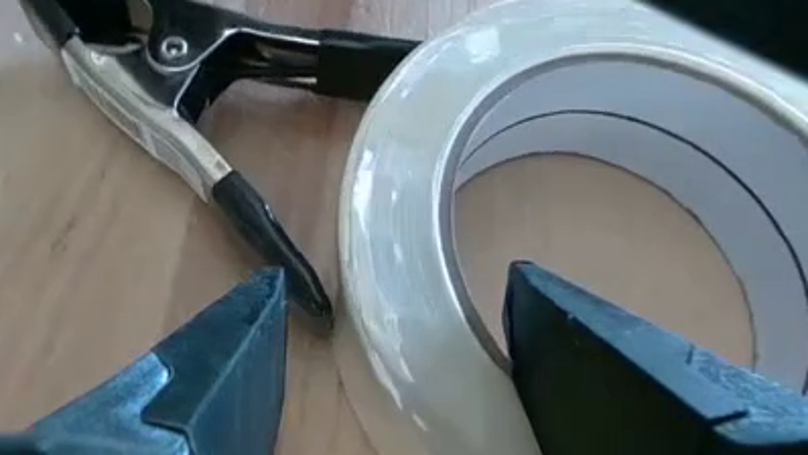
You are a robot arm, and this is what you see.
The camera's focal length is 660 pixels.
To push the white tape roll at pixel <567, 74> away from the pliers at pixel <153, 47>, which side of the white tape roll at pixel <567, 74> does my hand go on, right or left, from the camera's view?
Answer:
left
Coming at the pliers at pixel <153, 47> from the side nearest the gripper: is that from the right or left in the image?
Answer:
right
